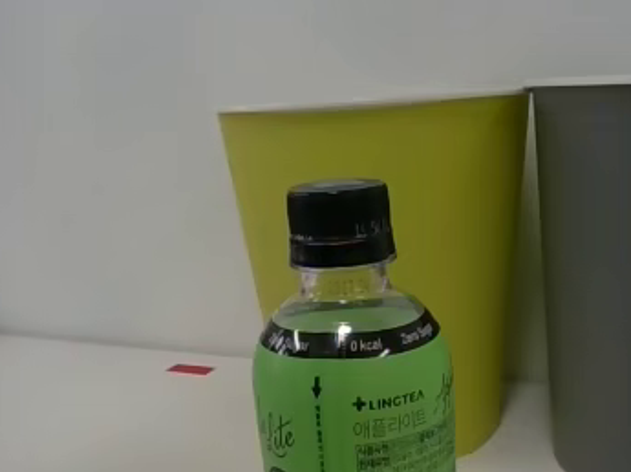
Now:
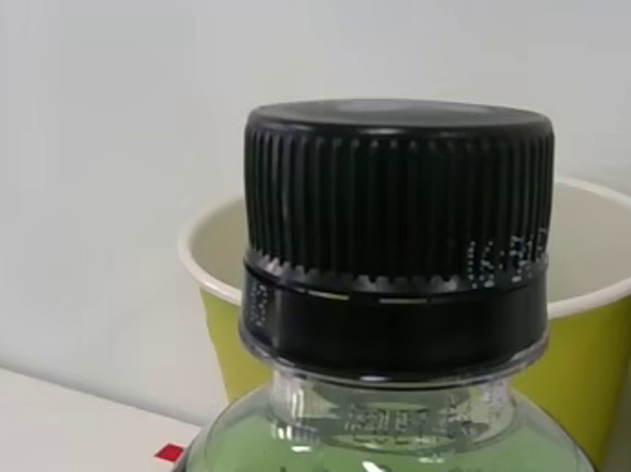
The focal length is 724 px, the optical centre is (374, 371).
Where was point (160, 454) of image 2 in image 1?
[171, 369]
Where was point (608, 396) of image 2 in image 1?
[504, 187]
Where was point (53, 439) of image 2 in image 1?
[75, 369]
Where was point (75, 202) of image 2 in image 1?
[97, 168]
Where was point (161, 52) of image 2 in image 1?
[173, 35]
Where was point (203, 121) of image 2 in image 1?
[205, 85]
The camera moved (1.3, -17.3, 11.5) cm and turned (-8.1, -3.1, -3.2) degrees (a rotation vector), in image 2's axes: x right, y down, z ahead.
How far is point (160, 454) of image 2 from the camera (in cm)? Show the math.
Same point in image 1: (171, 369)
Lens distortion: small
Corrected for the turn = (171, 369) rotated by (8.1, 3.1, 3.2) degrees = (214, 256)
Shift in y = 256 - 454 = -198 px
Pixels from centre = 256 - 371 = -115 px
Depth = (focal length * move down - pixels from centre * move ahead) / shift = (724 * (-17.3) - (-115) * 11.5) / (-198) = (-12525.2 - (-1322.5)) / (-198) = -11202.7 / (-198) = 56.6 cm
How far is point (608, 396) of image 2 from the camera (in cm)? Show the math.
Same point in image 1: (504, 187)
Lens distortion: small
Corrected for the turn = (504, 187) rotated by (8.1, 3.1, 3.2) degrees = (566, 80)
Shift in y = 80 - 396 = -316 px
Pixels from centre = 80 - 371 = -291 px
Depth = (focal length * move down - pixels from centre * move ahead) / shift = (724 * (-17.3) - (-291) * 11.5) / (-316) = (-12525.2 - (-3346.5)) / (-316) = -9178.7 / (-316) = 29.0 cm
